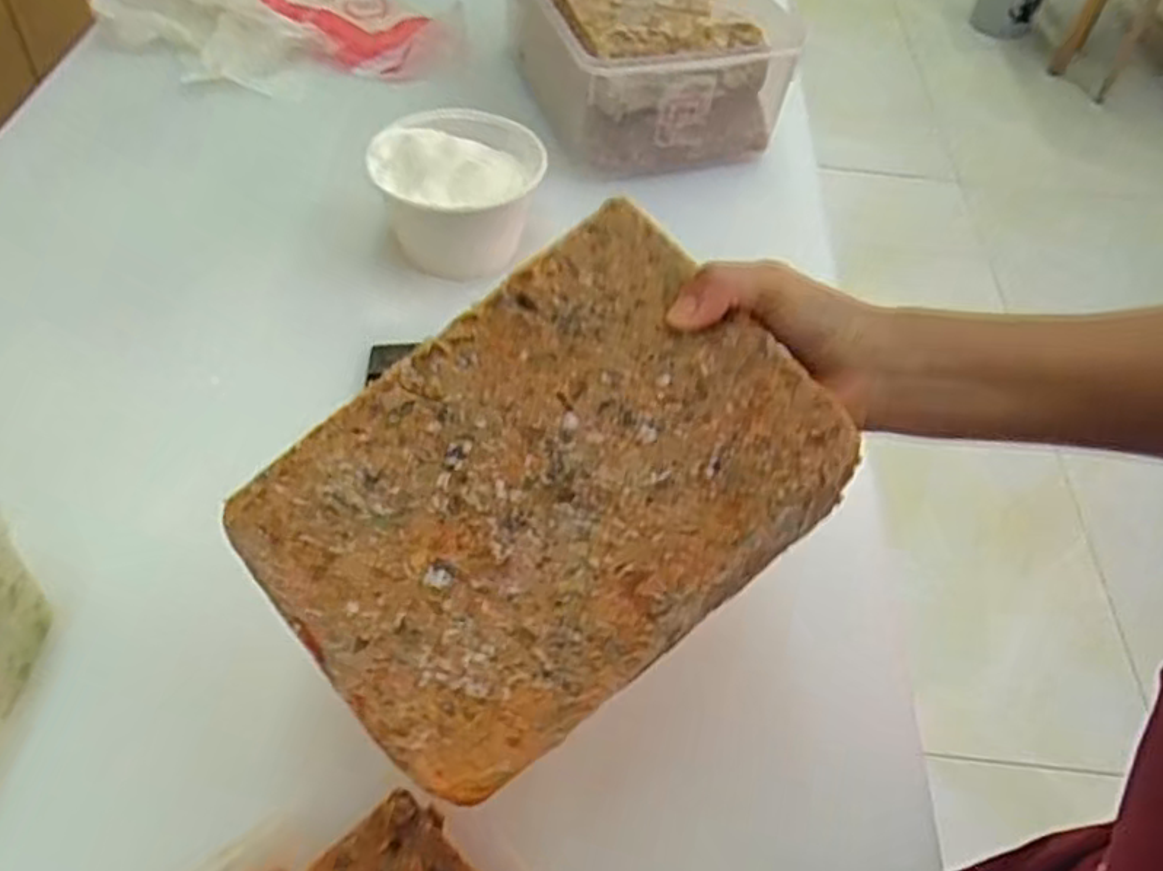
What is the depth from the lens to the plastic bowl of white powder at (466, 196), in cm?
76.2
